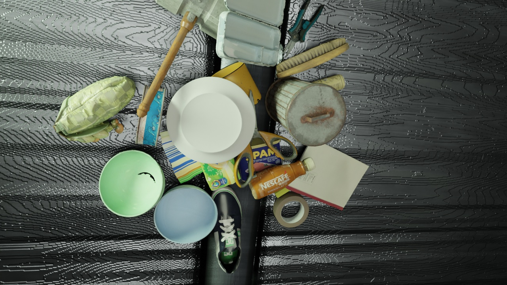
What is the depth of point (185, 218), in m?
0.864
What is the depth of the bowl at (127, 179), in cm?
84.3
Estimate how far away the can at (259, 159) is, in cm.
91.5
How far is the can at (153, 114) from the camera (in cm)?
79.1
